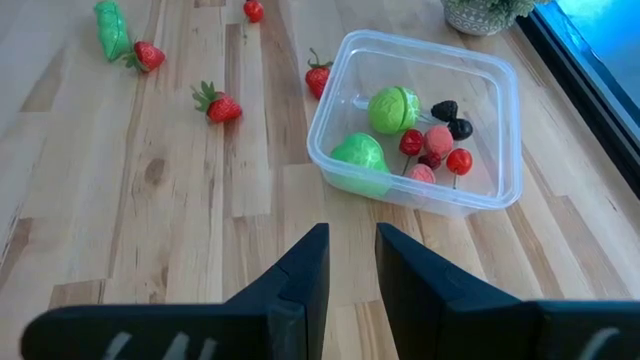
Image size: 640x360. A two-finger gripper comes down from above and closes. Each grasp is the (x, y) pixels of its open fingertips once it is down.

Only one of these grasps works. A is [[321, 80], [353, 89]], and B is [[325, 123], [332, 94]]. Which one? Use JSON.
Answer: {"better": "A", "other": "too_narrow"}

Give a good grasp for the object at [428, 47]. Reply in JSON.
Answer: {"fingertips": [[298, 104], [360, 110]]}

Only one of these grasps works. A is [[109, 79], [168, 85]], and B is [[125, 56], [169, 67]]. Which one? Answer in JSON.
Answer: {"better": "B", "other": "misses"}

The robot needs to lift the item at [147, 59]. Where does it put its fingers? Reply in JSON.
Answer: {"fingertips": [[122, 55], [179, 60]]}

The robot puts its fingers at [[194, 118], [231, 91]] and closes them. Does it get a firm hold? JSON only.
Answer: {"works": true}

